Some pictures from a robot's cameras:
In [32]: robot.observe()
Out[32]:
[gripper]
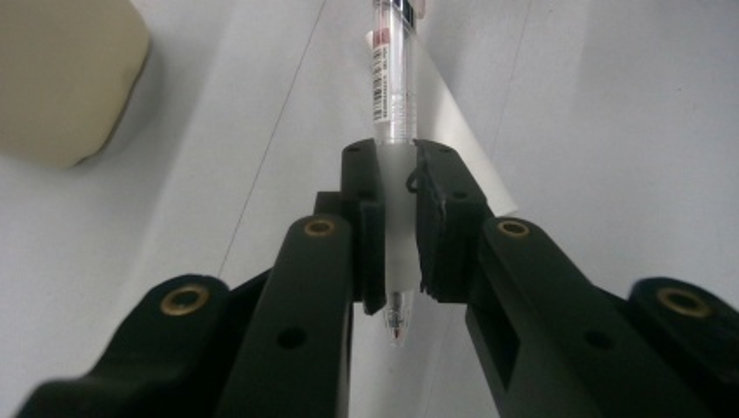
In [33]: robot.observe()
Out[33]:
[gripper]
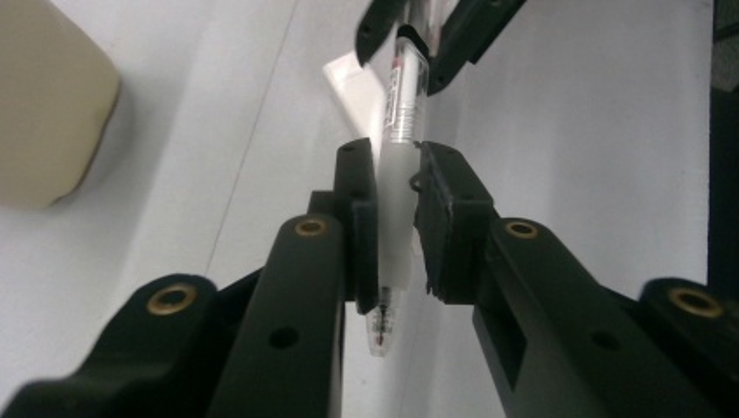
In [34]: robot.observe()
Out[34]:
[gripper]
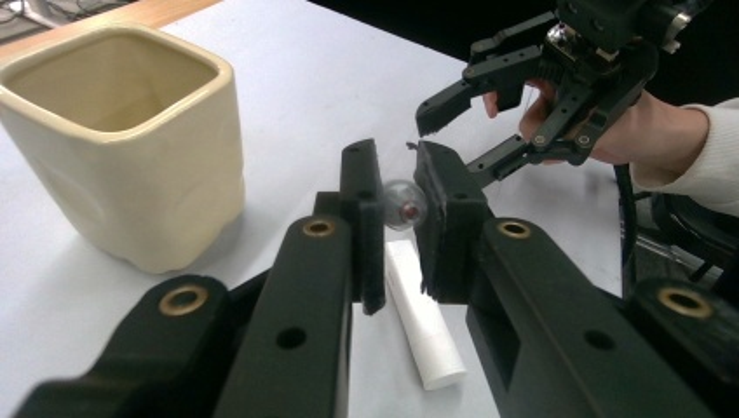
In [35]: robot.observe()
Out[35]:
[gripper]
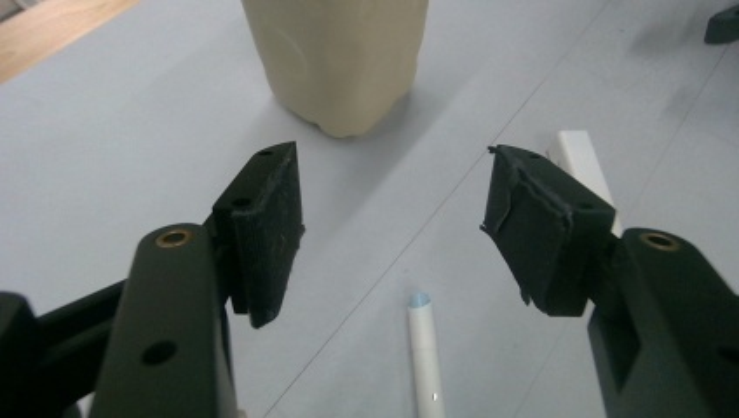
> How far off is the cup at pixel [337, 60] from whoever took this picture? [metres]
Roughly 0.183m.
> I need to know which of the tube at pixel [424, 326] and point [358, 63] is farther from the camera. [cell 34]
Point [358, 63].
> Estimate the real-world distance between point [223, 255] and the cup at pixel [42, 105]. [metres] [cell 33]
Roughly 0.088m.
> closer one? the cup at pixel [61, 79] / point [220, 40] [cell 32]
The cup at pixel [61, 79].
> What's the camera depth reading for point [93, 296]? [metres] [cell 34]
Roughly 0.210m.
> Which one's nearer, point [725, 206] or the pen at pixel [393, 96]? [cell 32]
The pen at pixel [393, 96].
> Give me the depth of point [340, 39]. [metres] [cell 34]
Roughly 0.465m.
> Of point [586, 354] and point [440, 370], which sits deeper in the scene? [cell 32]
Point [440, 370].
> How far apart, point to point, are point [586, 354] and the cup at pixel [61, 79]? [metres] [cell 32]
Roughly 0.176m.
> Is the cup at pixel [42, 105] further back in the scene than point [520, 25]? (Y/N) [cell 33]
N.
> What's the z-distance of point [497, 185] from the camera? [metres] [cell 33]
Roughly 0.164m.
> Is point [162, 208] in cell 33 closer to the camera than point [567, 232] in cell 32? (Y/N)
N.
